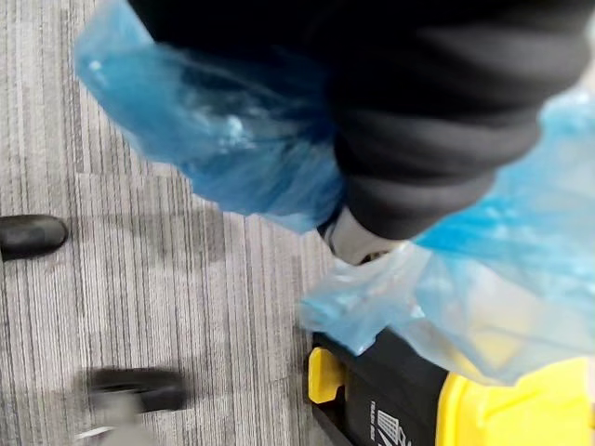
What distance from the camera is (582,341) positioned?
0.408ft

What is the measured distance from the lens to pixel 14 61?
46.0 cm

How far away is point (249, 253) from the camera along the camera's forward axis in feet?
2.166

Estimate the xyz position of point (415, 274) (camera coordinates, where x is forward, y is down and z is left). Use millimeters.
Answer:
(123, 19, -47)

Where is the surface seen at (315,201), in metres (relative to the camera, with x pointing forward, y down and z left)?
(0.095, -0.010, -0.003)

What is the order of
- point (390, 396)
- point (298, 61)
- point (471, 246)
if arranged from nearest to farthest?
point (298, 61)
point (471, 246)
point (390, 396)

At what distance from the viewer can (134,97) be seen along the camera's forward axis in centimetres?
7.4

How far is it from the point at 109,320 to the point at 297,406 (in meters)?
0.486

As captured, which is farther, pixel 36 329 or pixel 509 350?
pixel 36 329

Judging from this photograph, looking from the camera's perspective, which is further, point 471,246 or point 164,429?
point 164,429

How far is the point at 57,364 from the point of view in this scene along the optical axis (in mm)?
492

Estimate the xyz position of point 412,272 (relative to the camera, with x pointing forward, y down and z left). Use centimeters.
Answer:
(12.4, 1.8, -4.6)

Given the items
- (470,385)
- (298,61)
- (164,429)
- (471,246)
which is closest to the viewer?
(298,61)

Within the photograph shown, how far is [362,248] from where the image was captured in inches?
3.85

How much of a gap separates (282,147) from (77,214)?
0.587 metres

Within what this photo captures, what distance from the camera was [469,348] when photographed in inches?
4.77

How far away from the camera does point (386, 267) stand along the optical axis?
12.9 cm

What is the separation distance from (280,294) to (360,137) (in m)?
0.666

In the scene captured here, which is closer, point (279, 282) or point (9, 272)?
point (9, 272)

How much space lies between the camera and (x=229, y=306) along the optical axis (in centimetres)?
63.7

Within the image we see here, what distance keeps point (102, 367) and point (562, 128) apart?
69.1 centimetres

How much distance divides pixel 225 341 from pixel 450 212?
2.149 ft

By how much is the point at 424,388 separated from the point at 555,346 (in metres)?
0.297
